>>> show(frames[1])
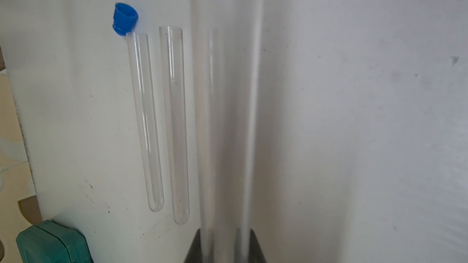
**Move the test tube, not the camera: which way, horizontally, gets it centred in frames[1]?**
right

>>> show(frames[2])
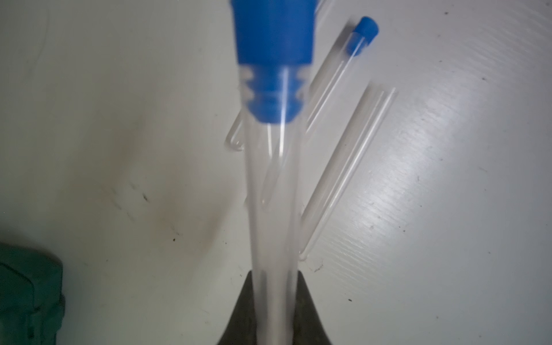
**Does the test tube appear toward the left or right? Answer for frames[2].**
right

